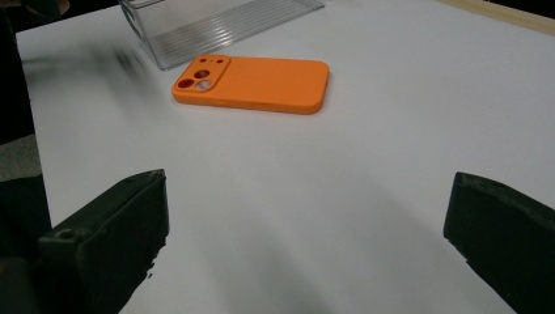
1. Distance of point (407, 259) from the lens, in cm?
16.7 cm
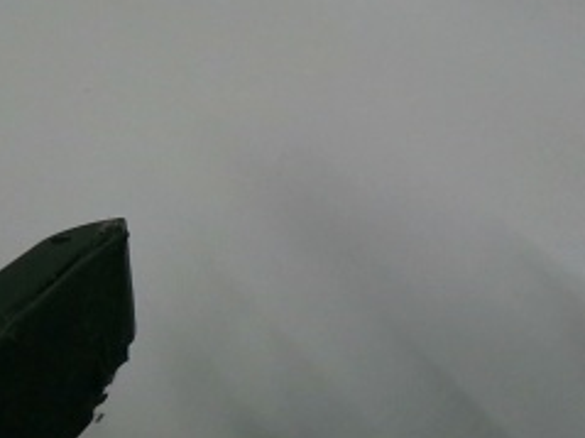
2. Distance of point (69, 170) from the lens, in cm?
17.3 cm
